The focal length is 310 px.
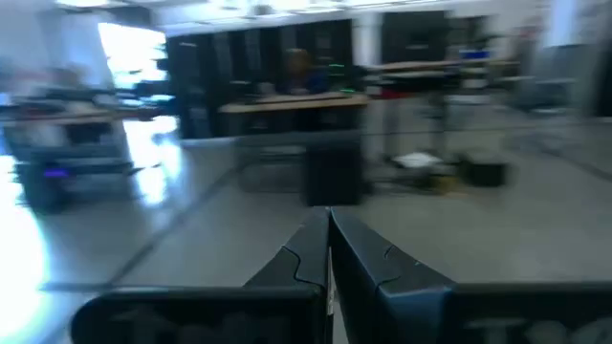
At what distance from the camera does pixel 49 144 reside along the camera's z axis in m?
3.15

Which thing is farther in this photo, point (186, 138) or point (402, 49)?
point (186, 138)

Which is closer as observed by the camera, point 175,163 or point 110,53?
point 110,53

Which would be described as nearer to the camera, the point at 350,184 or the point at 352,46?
the point at 350,184

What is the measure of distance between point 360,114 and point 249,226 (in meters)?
1.44

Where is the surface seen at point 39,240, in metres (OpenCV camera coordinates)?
(-2.095, 0.564, 2.435)

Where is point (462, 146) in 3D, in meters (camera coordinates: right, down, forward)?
(1.934, -0.278, 3.780)

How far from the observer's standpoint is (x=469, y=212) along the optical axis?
230.5cm

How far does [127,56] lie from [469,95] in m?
4.60

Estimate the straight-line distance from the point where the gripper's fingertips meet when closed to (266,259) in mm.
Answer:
1953

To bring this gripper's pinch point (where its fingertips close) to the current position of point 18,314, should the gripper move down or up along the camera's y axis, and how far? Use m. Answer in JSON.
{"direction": "down", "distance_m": 0.769}

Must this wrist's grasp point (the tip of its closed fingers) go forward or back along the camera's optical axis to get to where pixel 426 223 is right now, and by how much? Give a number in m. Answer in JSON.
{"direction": "forward", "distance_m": 2.117}

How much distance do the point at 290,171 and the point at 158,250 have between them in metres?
1.75

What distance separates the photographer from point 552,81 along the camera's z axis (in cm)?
331.6

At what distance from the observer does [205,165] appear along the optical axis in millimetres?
4061

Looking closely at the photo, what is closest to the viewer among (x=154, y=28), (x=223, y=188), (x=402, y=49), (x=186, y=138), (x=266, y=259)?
(x=266, y=259)

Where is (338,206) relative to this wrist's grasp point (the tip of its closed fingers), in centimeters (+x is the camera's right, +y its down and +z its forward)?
(27.6, 29.8, 252.5)

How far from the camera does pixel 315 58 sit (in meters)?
3.63

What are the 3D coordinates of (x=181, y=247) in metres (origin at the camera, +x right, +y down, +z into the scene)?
(-0.864, 0.553, 2.179)

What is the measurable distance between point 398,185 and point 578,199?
1.34 metres

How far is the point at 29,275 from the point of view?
199.7 centimetres

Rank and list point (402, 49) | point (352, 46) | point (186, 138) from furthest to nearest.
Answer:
point (186, 138), point (352, 46), point (402, 49)

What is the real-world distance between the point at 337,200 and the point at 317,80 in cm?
134.9

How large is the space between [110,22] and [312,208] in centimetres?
328.5

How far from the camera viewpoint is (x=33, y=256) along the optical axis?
7.293 feet

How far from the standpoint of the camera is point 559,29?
13.966ft

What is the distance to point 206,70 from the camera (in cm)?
398.8
